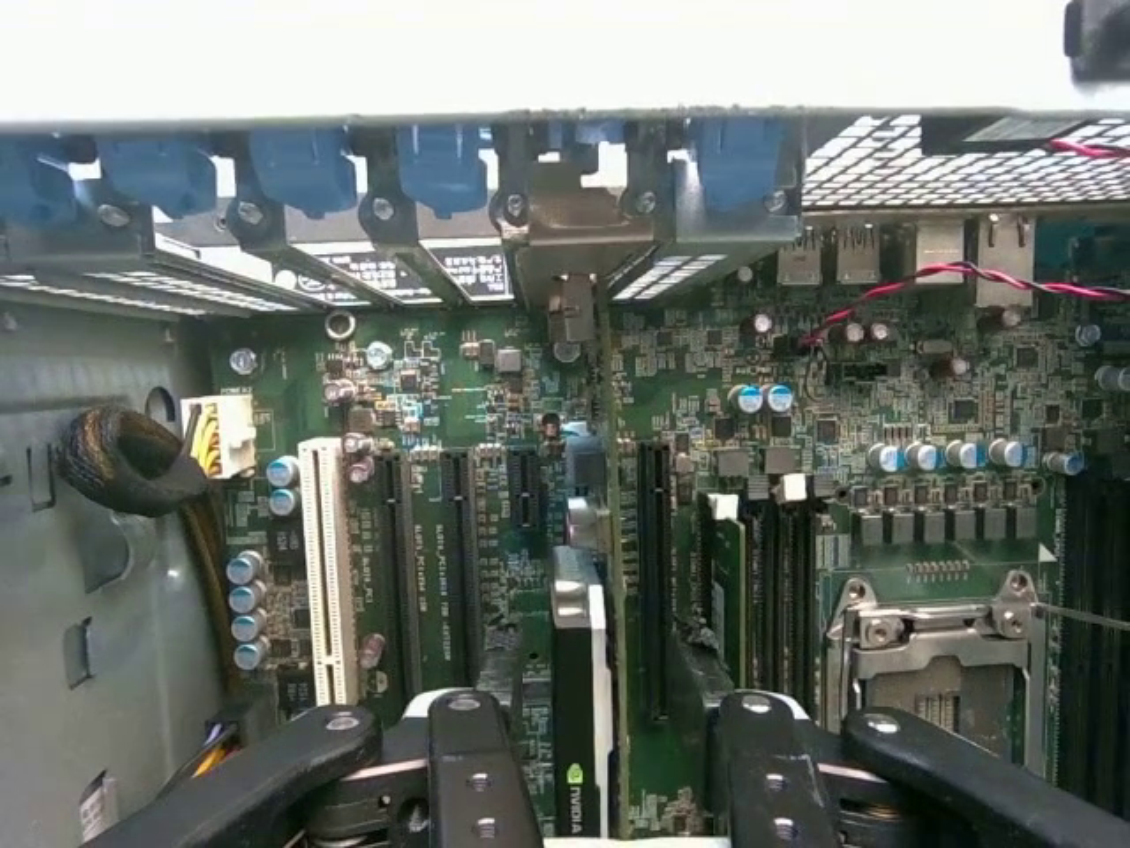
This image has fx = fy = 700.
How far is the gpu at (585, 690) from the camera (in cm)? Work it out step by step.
Actual span ~ 1.2 cm
Edges: (553, 690), (610, 690)
Apparent span = 610 - 553 = 57 px
Distance = focal length * actual span / apparent span = 700 * 1.2 / 57 = 14.7 cm
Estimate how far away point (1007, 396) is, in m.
0.23
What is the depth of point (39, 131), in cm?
6.8
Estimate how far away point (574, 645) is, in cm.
14.8
